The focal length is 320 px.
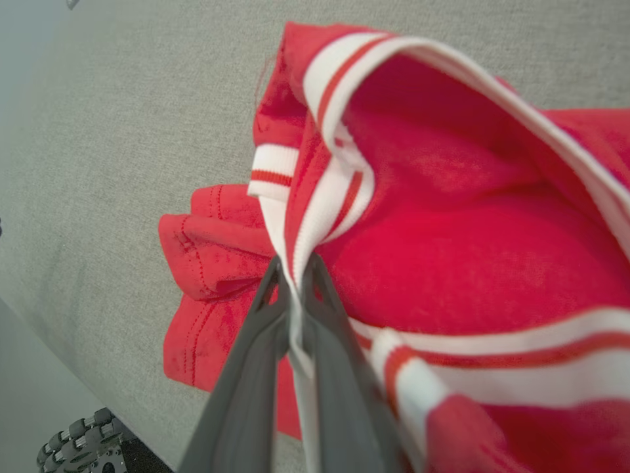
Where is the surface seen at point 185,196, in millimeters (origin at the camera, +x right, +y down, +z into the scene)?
(-85, -26, 205)

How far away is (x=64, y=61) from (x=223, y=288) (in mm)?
411

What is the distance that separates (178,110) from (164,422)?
211 millimetres

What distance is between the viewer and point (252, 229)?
146mm

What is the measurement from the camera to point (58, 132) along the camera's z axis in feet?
0.999

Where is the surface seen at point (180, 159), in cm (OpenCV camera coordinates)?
(-9.3, -5.4, 21.7)

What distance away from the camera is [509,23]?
163 mm

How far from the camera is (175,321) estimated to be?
0.167 meters

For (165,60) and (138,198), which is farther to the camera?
(165,60)

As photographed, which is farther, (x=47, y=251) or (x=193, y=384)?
(x=47, y=251)

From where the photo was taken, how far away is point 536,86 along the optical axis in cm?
14.9

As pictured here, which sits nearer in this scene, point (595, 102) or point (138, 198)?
point (595, 102)

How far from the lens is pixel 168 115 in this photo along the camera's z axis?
23.7cm

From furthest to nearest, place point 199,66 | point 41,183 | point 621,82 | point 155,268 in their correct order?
point 41,183
point 199,66
point 155,268
point 621,82

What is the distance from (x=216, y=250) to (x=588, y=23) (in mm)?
200

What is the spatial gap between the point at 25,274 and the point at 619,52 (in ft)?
1.410

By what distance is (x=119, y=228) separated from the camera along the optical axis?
224mm

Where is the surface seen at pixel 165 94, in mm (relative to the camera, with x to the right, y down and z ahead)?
(-119, -114, 247)

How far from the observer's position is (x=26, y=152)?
0.324 meters

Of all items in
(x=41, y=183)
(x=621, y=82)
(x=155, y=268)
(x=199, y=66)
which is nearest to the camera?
(x=621, y=82)

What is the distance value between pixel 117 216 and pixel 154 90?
0.365 feet

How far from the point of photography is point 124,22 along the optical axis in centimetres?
32.5
